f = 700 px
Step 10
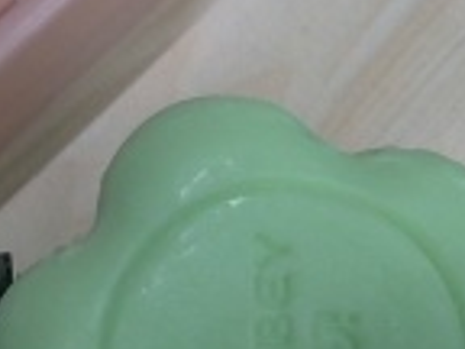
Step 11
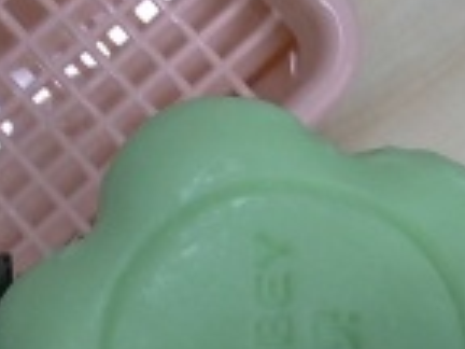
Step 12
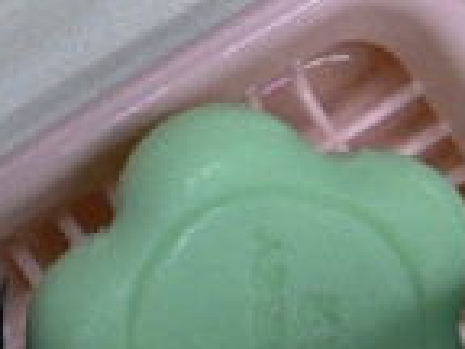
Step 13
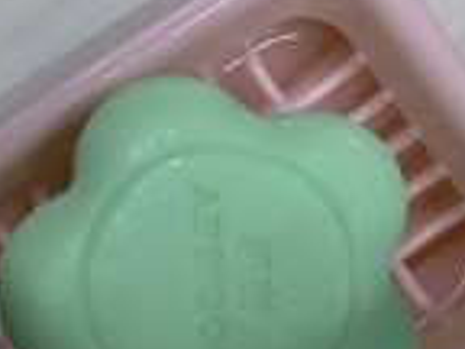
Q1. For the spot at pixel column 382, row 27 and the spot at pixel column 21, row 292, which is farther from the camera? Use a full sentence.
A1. Comparing how far the spot at pixel column 382, row 27 and the spot at pixel column 21, row 292 are from the camera, the farther is the spot at pixel column 382, row 27.

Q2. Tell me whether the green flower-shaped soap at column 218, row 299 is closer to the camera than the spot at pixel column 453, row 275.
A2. yes

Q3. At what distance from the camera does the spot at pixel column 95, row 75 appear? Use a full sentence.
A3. The range from the camera to the spot at pixel column 95, row 75 is 12.4 cm.

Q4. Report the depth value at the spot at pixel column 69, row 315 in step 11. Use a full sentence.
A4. The distance from the camera to the spot at pixel column 69, row 315 in step 11 is 7.1 cm.

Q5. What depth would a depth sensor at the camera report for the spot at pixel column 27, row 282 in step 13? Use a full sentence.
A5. The spot at pixel column 27, row 282 in step 13 is at a depth of 9.7 cm.

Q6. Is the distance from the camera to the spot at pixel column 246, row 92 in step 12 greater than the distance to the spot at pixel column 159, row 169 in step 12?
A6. yes

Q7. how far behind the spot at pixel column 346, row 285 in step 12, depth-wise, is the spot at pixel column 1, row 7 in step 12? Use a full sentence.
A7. Along the optical axis, the spot at pixel column 1, row 7 in step 12 is offset behind the spot at pixel column 346, row 285 in step 12 by 5.3 cm.

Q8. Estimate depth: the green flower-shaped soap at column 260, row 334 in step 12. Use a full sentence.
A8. From the lens, the green flower-shaped soap at column 260, row 334 in step 12 is about 8.9 cm away.

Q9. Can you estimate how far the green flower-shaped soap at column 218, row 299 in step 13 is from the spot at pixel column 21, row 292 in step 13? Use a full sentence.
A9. The spot at pixel column 21, row 292 in step 13 and the green flower-shaped soap at column 218, row 299 in step 13 sit about 2.7 cm from each other.

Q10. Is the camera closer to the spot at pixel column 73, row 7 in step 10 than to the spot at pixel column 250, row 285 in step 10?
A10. no

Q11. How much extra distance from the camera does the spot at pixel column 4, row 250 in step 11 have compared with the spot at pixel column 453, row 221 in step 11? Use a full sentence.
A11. From the viewpoint, the spot at pixel column 4, row 250 in step 11 is farther than the spot at pixel column 453, row 221 in step 11 by approximately 8.4 cm.

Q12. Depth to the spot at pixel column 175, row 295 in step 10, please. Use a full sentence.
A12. The spot at pixel column 175, row 295 in step 10 sits 7.0 cm from the camera.

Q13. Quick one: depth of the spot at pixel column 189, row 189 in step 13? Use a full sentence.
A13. Relative to the camera, the spot at pixel column 189, row 189 in step 13 sits at a depth of 10.0 cm.

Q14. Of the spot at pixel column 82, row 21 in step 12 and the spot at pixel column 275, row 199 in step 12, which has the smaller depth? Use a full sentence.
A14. Between the spot at pixel column 275, row 199 in step 12 and the spot at pixel column 82, row 21 in step 12, the nearer to the camera turns out to be the spot at pixel column 275, row 199 in step 12.

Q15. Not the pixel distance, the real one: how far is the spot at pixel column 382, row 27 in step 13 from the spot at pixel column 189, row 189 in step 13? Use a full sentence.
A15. The spot at pixel column 382, row 27 in step 13 and the spot at pixel column 189, row 189 in step 13 are 5.5 cm apart.

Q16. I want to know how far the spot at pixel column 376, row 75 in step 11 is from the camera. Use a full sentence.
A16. The distance from the camera to the spot at pixel column 376, row 75 in step 11 is 19.1 cm.

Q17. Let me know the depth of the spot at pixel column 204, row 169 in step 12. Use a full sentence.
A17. From the lens, the spot at pixel column 204, row 169 in step 12 is about 9.2 cm away.

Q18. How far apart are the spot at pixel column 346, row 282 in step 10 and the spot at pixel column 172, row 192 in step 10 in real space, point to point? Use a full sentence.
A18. The spot at pixel column 346, row 282 in step 10 and the spot at pixel column 172, row 192 in step 10 are 2.0 cm apart.

